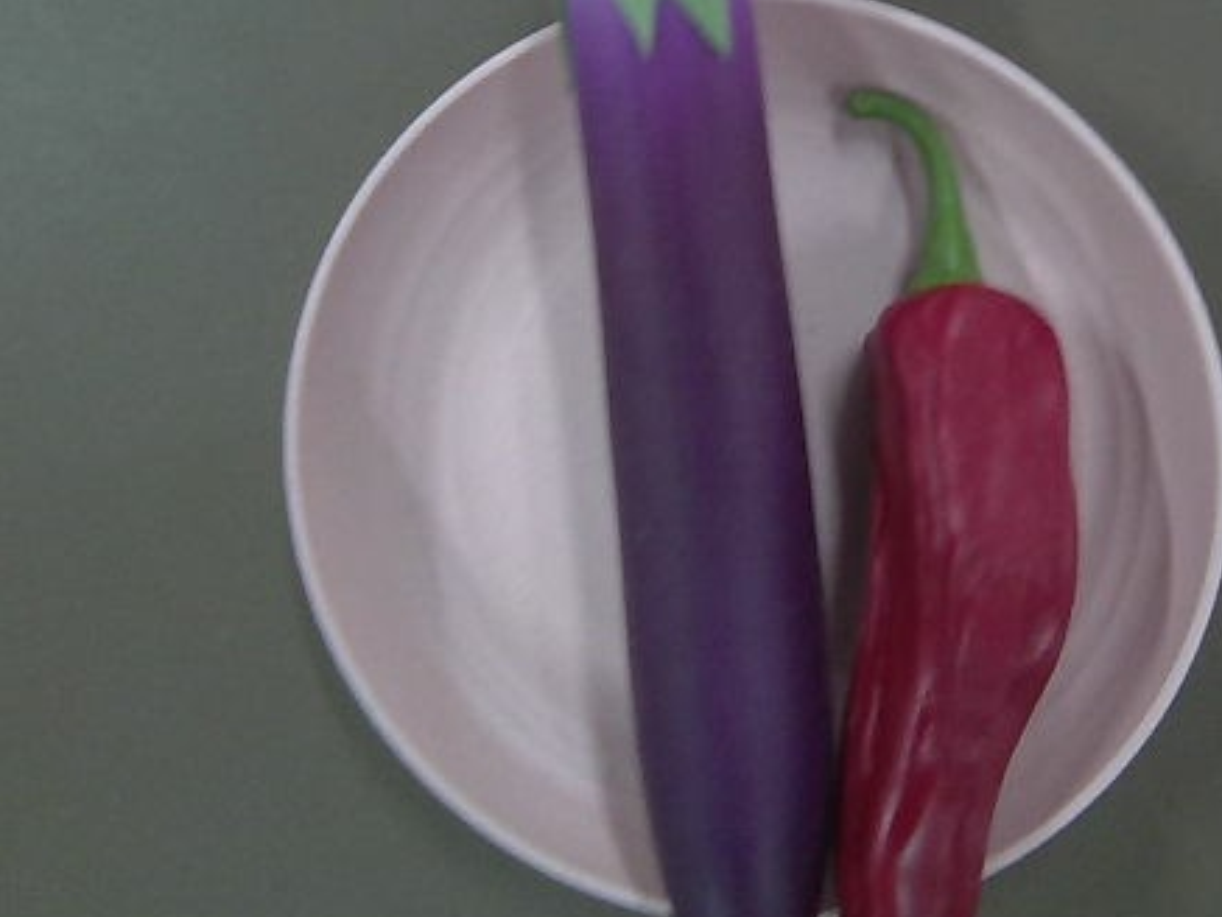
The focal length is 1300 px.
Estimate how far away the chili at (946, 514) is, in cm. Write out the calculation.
Real size: about 4.2 cm
Opposite edges: (873, 513), (1074, 516)
Apparent size = sqrt((1074 - 873)^2 + (516 - 513)^2) = 201 px
Distance = focal length * real size / apparent size = 1300 * 4.2 / 201 = 27.2 cm
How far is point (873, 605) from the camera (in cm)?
27.7
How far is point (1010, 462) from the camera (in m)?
0.270
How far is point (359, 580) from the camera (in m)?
0.288
